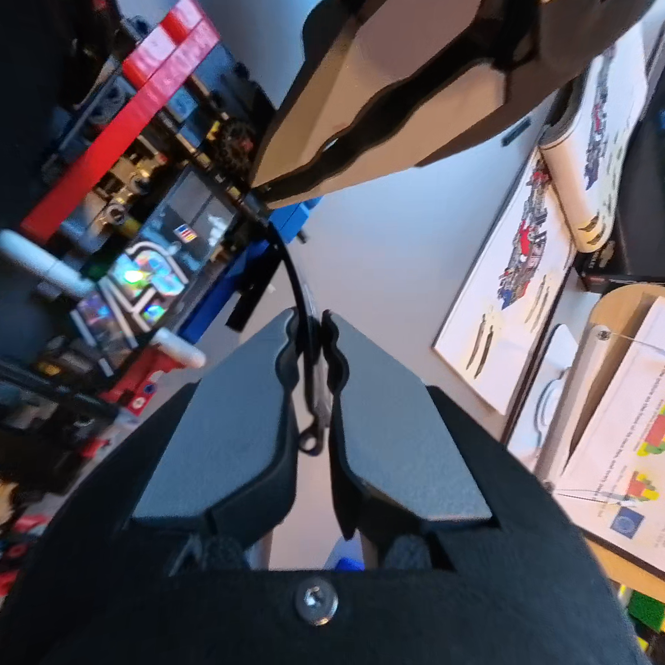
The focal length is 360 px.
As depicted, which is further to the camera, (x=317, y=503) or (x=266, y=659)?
(x=317, y=503)

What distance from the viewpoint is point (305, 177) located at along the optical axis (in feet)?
0.500

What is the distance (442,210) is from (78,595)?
1.119 feet

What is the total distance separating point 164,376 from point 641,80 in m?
0.729

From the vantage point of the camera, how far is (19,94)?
0.317ft

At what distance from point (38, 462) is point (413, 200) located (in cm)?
28.9

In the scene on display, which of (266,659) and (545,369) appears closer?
(266,659)

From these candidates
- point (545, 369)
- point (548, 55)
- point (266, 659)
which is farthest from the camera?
point (545, 369)

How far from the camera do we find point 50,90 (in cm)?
10.7

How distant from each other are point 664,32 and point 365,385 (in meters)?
0.813

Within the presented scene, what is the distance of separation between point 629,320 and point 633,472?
176 mm

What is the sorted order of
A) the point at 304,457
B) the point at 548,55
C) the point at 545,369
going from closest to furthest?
the point at 548,55 → the point at 304,457 → the point at 545,369

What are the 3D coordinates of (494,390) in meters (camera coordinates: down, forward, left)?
(0.074, 0.457, -0.199)

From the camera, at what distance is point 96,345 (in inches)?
4.36

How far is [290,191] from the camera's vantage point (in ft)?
0.508

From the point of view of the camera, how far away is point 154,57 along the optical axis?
127 mm

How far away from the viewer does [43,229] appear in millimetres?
114

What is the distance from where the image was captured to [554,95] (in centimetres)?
41.1

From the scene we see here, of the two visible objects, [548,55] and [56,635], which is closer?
[56,635]

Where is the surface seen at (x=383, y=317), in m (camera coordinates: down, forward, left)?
(-0.012, 0.306, -0.041)

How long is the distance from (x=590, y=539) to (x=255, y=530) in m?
0.526

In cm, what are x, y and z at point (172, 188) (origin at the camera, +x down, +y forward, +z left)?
(-4.9, 12.6, 5.6)

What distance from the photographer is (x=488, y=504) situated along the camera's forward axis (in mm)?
67
